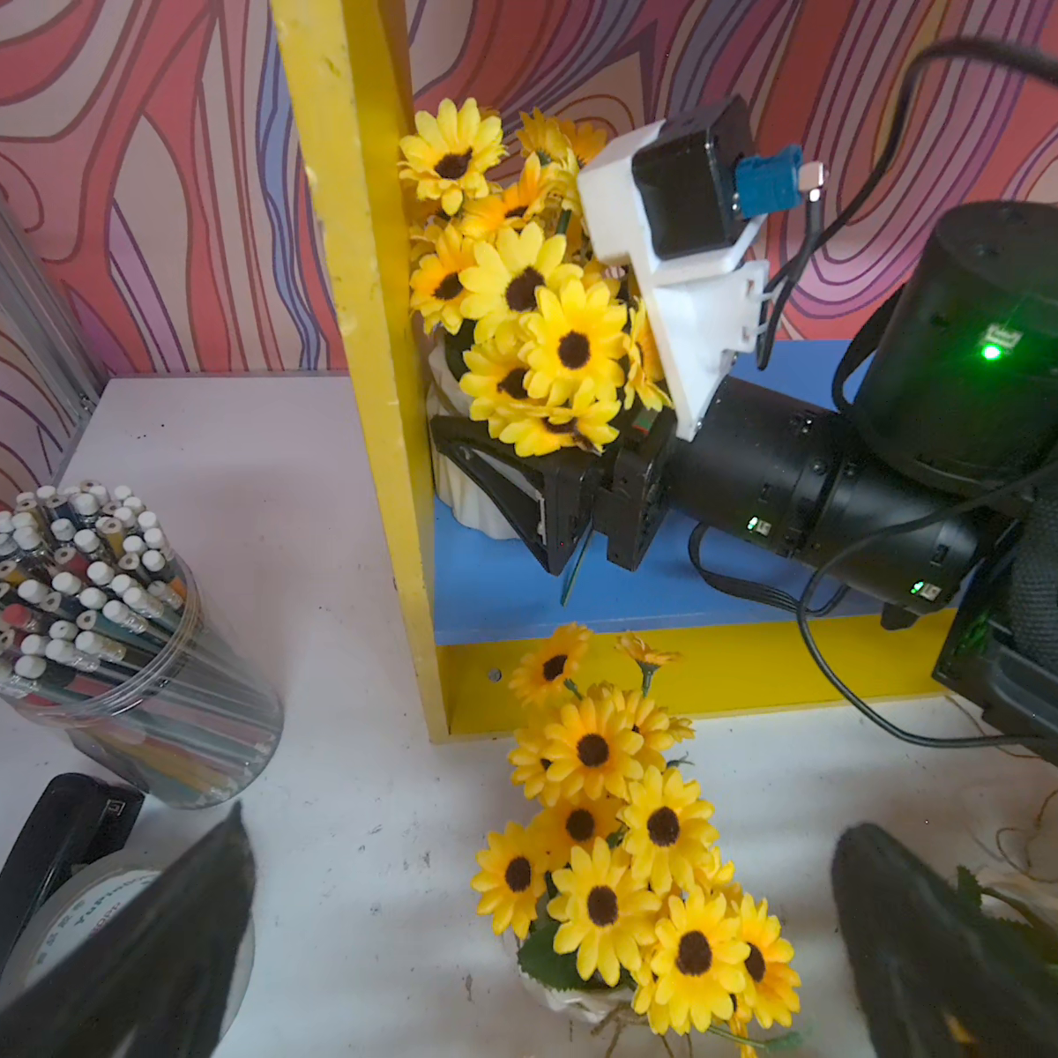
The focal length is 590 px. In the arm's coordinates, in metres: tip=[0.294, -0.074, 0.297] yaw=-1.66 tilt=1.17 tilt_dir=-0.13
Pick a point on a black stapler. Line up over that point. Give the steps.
Black stapler: at (47, 879)
Going straight down, the gripper lands at: (487, 995)
Error right in the picture ≈ -0.223 m
Error up in the picture ≈ 0.040 m
Picture right, in the arm's axes = (cos(yaw), sin(yaw)) = (cos(-1.66), sin(-1.66)) = (-0.089, -0.996)
Picture up, in the arm's axes = (-sin(yaw), cos(yaw)) = (0.996, -0.089)
Move = error right · picture right + error up · picture up = -0.223 · (-0.089, -0.996) + 0.040 · (0.996, -0.089) = (0.060, 0.219) m
New position = tip + move = (0.294, -0.074) + (0.060, 0.219) = (0.354, 0.145) m
Distance to move = √(0.060² + 0.219²) = 0.227 m
Lined up already (within 0.02 m)? 0.227 ≥ 0.02, so no
